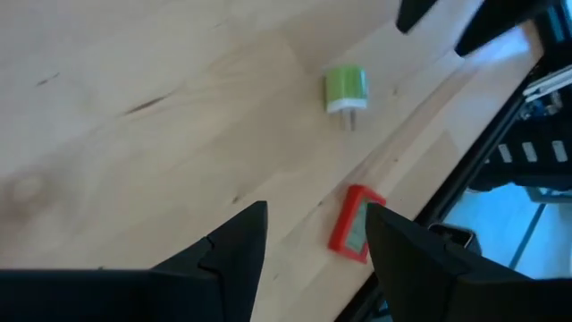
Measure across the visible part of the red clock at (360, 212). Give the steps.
Real size ≈ 6.1 cm
Endpoints: (346, 256), (368, 189)
Size in the image = sqrt((368 - 346)^2 + (256 - 189)^2) = 71 px
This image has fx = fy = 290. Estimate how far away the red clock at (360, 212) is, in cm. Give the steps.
Depth = focal length * real size / size in the image = 290 * 6.1 / 71 = 24.9 cm
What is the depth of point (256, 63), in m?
0.225
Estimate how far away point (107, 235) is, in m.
0.175
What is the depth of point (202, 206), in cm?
20.3
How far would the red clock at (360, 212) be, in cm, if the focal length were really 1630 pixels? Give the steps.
Depth = focal length * real size / size in the image = 1630 * 6.1 / 71 = 140.0 cm
